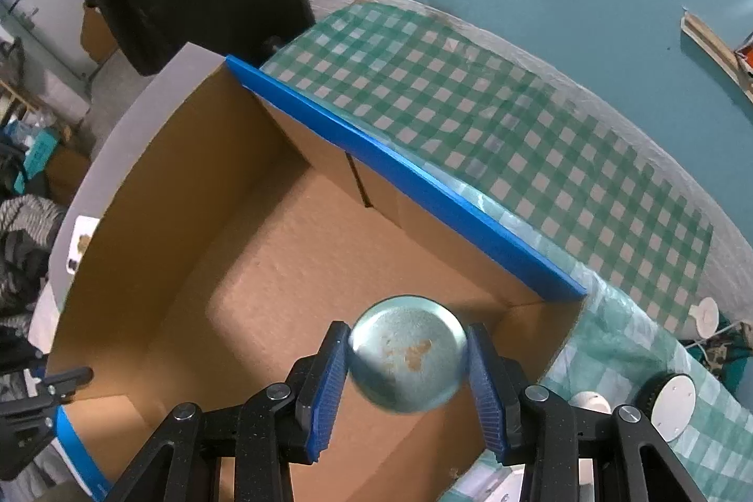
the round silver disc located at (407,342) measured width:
3.7 cm
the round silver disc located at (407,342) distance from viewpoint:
9.8 cm
